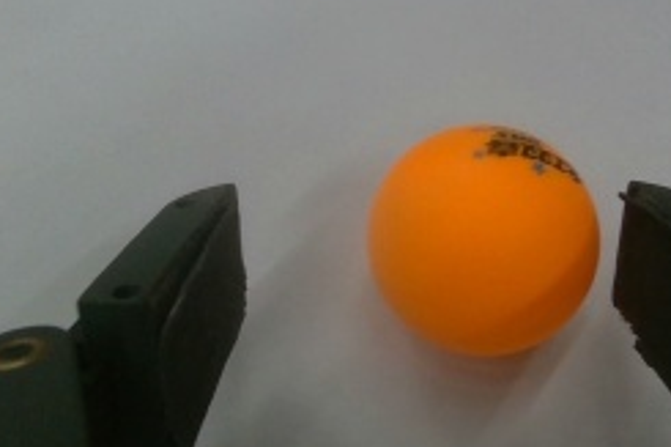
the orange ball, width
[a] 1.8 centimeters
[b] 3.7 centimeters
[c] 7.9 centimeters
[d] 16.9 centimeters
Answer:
[b]
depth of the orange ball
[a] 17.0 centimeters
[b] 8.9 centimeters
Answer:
[b]
